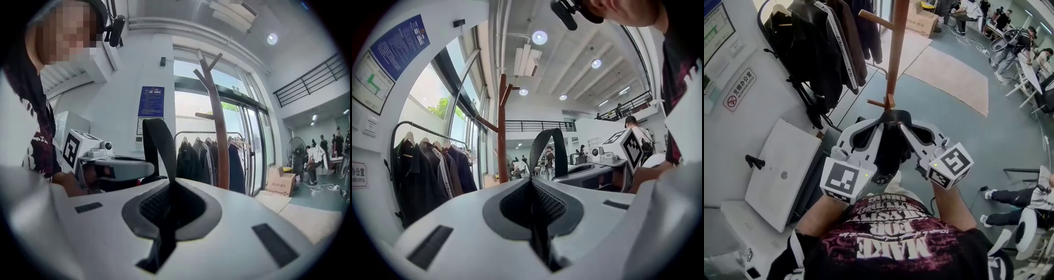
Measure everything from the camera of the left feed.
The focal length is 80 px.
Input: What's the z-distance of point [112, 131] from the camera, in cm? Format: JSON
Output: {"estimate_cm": 83.1}
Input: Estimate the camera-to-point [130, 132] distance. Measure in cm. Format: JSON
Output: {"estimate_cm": 85.3}
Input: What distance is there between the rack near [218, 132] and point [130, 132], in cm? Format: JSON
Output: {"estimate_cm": 88.6}
